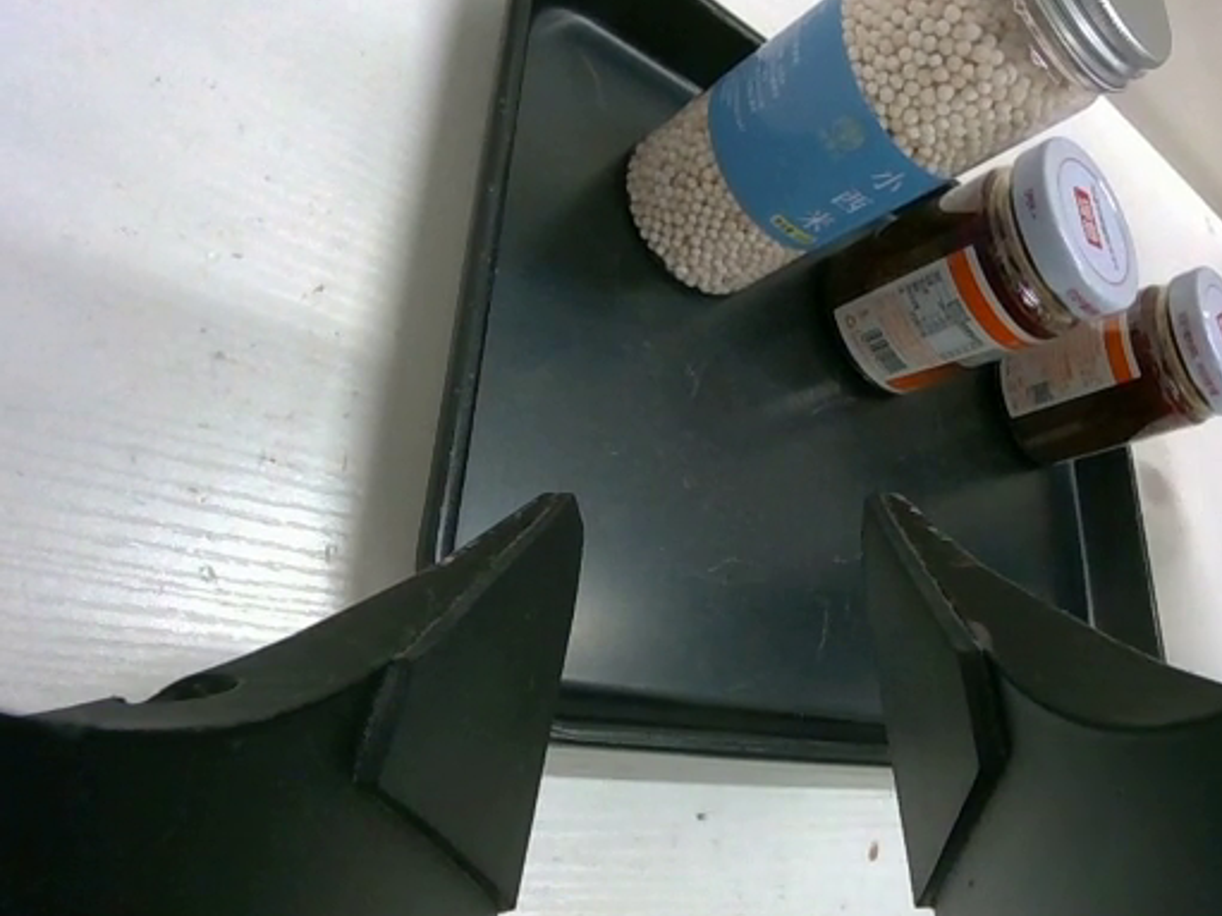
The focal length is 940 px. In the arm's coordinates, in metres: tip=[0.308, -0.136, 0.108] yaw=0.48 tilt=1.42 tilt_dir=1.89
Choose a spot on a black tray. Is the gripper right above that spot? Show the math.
Black tray: pixel (709, 426)
Where the gripper would land: (430, 622)
Offset right in the picture ≈ 0.079 m
Offset up in the picture ≈ 0.074 m
Picture right, in the arm's axes = (cos(yaw), sin(yaw)) = (cos(0.48), sin(0.48)) = (0.887, 0.462)
Picture up, in the arm's axes = (-sin(yaw), cos(yaw)) = (-0.462, 0.887)
Move = offset right × picture right + offset up × picture up = 0.079 × (0.887, 0.462) + 0.074 × (-0.462, 0.887) = (0.036, 0.102) m
Target = tip + move = (0.308, -0.136) + (0.036, 0.102) = (0.344, -0.034) m
Length of the move = √(0.036² + 0.102²) = 0.108 m
Lined up (within 0.02 m)? 0.108 ≥ 0.02, so no
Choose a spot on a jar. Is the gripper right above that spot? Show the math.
Jar: pixel (1012, 13)
Where the gripper would land: (430, 622)
Offset right in the picture ≈ 0.049 m
Offset up in the picture ≈ 0.120 m
Picture right, in the arm's axes = (cos(yaw), sin(yaw)) = (cos(0.48), sin(0.48)) = (0.887, 0.462)
Picture up, in the arm's axes = (-sin(yaw), cos(yaw)) = (-0.462, 0.887)
Move = offset right × picture right + offset up × picture up = 0.049 × (0.887, 0.462) + 0.120 × (-0.462, 0.887) = (-0.012, 0.129) m
Target = tip + move = (0.308, -0.136) + (-0.012, 0.129) = (0.296, -0.007) m
Length of the move = √((-0.012)² + 0.129²) = 0.130 m
Lined up (within 0.02 m)? 0.130 ≥ 0.02, so no
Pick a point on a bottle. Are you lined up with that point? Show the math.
Bottle: pixel (1172, 362)
Where the gripper would land: (430, 622)
Offset right in the picture ≈ 0.245 m
Offset up in the picture ≈ 0.127 m
Picture right, in the arm's axes = (cos(yaw), sin(yaw)) = (cos(0.48), sin(0.48)) = (0.887, 0.462)
Picture up, in the arm's axes = (-sin(yaw), cos(yaw)) = (-0.462, 0.887)
Move = offset right × picture right + offset up × picture up = 0.245 × (0.887, 0.462) + 0.127 × (-0.462, 0.887) = (0.159, 0.226) m
Target = tip + move = (0.308, -0.136) + (0.159, 0.226) = (0.467, 0.090) m
Length of the move = √(0.159² + 0.226²) = 0.276 m
Lined up (within 0.02 m)? 0.276 ≥ 0.02, so no
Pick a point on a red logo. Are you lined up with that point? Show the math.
Red logo: pixel (1082, 194)
Where the gripper would land: (430, 622)
Offset right in the picture ≈ 0.150 m
Offset up in the picture ≈ 0.146 m
Picture right, in the arm's axes = (cos(yaw), sin(yaw)) = (cos(0.48), sin(0.48)) = (0.887, 0.462)
Picture up, in the arm's axes = (-sin(yaw), cos(yaw)) = (-0.462, 0.887)
Move = offset right × picture right + offset up × picture up = 0.150 × (0.887, 0.462) + 0.146 × (-0.462, 0.887) = (0.066, 0.199) m
Target = tip + move = (0.308, -0.136) + (0.066, 0.199) = (0.374, 0.063) m
Length of the move = √(0.066² + 0.199²) = 0.210 m
Lined up (within 0.02 m)? 0.210 ≥ 0.02, so no
